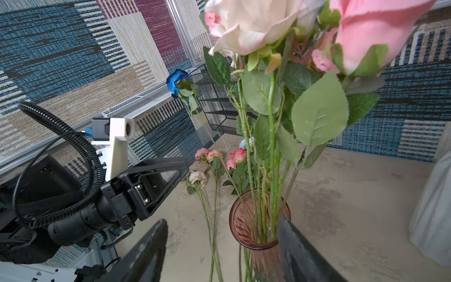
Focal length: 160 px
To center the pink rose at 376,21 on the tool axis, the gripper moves 10cm to the right and 11cm up.
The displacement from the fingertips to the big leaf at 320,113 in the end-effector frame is 9cm to the right, 4cm up and 8cm forward.
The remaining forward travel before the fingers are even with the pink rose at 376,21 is 6cm.
